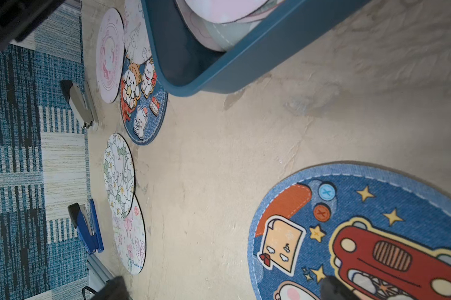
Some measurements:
Q: How far is the storage box at 267,53 from my fingertips (cm)? Use a full sentence.
A: Right now, the storage box at 267,53 is 14.3 centimeters from the gripper tips.
Q: In gripper-forward terms, how far away is the blue car-print coaster at 379,245 from the tips (cm)? Use a full sentence.
A: Looking down the gripper's axis, the fingertips are behind the blue car-print coaster at 379,245 by 4.8 centimeters.
Q: right of the claw: the blue car-print coaster at 379,245? (yes/no)
A: Yes
